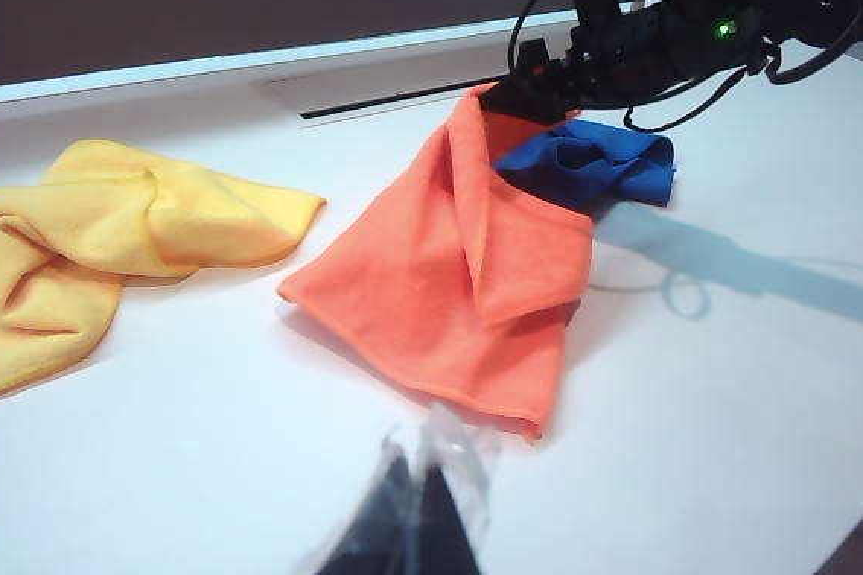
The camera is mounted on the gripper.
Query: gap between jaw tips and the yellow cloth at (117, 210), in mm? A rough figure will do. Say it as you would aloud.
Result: Four hundred forty-eight millimetres.
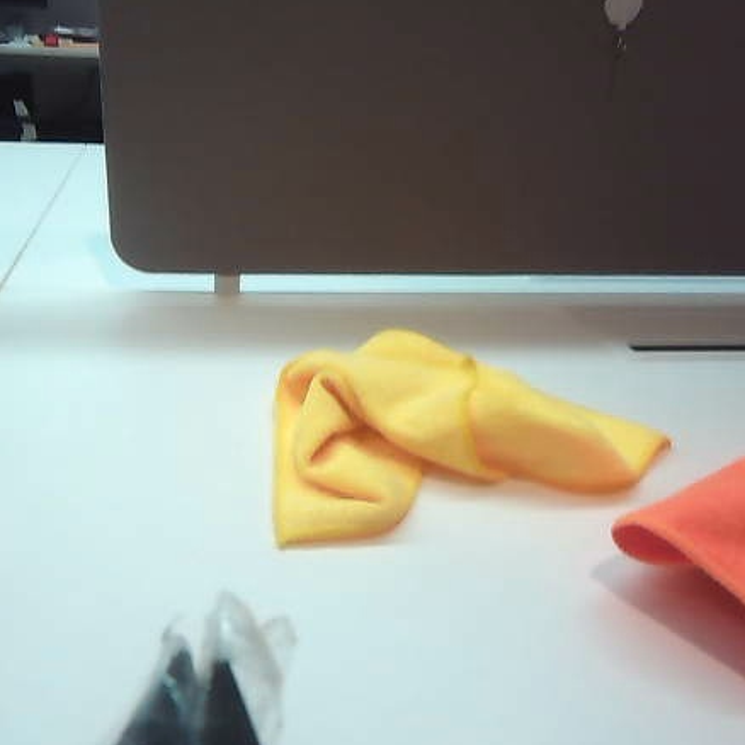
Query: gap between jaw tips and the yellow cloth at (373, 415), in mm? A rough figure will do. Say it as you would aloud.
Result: Three hundred fifty-seven millimetres.
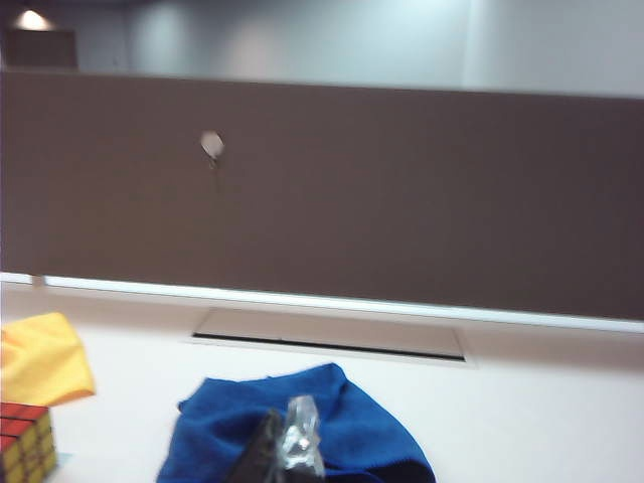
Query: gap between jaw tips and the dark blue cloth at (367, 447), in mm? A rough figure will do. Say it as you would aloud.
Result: Three hundred fifty-two millimetres.
